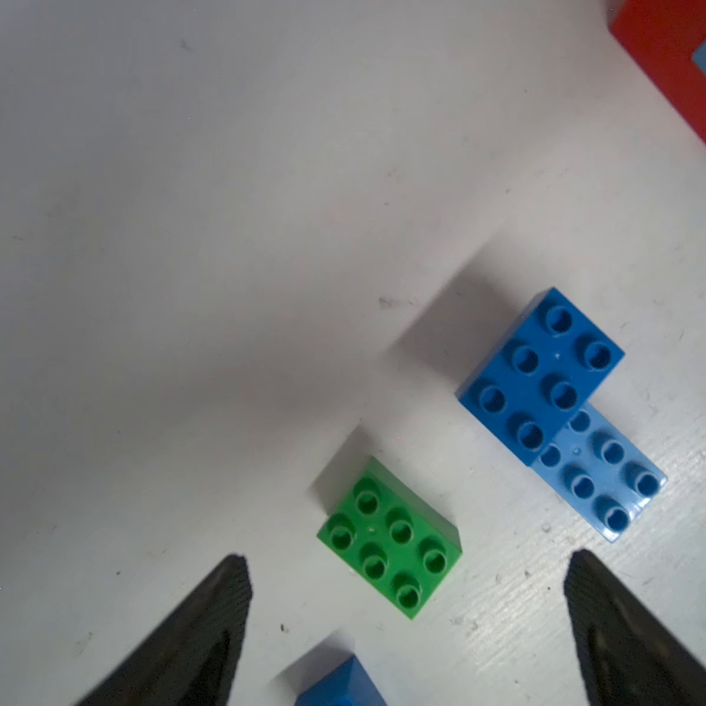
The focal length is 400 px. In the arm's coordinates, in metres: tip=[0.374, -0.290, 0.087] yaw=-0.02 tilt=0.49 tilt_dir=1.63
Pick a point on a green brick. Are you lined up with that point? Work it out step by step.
Green brick: at (389, 537)
Going straight down, the gripper lands at: (411, 474)
Error right in the picture ≈ -0.008 m
Error up in the picture ≈ -0.016 m
Picture right, in the arm's axes = (cos(yaw), sin(yaw)) = (cos(-0.02), sin(-0.02)) = (1.000, -0.020)
Picture up, in the arm's axes = (-sin(yaw), cos(yaw)) = (0.020, 1.000)
Move = error right × picture right + error up × picture up = -0.008 × (1.000, -0.020) + (-0.016) × (0.020, 1.000) = (-0.008, -0.016) m
Goal = tip + move = (0.374, -0.290) + (-0.008, -0.016) = (0.366, -0.306) m
Distance to move = √((-0.008)² + (-0.016)²) = 0.018 m
Lined up (within 0.02 m)? 0.018 < 0.02, so yes
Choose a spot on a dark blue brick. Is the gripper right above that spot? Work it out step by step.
Dark blue brick: at (541, 372)
Going straight down, the gripper lands at: (411, 474)
Error right in the picture ≈ 0.045 m
Error up in the picture ≈ 0.043 m
Picture right, in the arm's axes = (cos(yaw), sin(yaw)) = (cos(-0.02), sin(-0.02)) = (1.000, -0.020)
Picture up, in the arm's axes = (-sin(yaw), cos(yaw)) = (0.020, 1.000)
Move = error right × picture right + error up × picture up = 0.045 × (1.000, -0.020) + 0.043 × (0.020, 1.000) = (0.046, 0.042) m
Goal = tip + move = (0.374, -0.290) + (0.046, 0.042) = (0.420, -0.248) m
Distance to move = √(0.046² + 0.042²) = 0.062 m
Lined up (within 0.02 m)? 0.062 ≥ 0.02, so no
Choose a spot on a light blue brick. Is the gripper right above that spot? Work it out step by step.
Light blue brick: at (604, 477)
Going straight down, the gripper lands at: (411, 474)
Error right in the picture ≈ 0.073 m
Error up in the picture ≈ 0.004 m
Picture right, in the arm's axes = (cos(yaw), sin(yaw)) = (cos(-0.02), sin(-0.02)) = (1.000, -0.020)
Picture up, in the arm's axes = (-sin(yaw), cos(yaw)) = (0.020, 1.000)
Move = error right × picture right + error up × picture up = 0.073 × (1.000, -0.020) + 0.004 × (0.020, 1.000) = (0.073, 0.003) m
Goal = tip + move = (0.374, -0.290) + (0.073, 0.003) = (0.447, -0.287) m
Distance to move = √(0.073² + 0.003²) = 0.073 m
Lined up (within 0.02 m)? 0.073 ≥ 0.02, so no
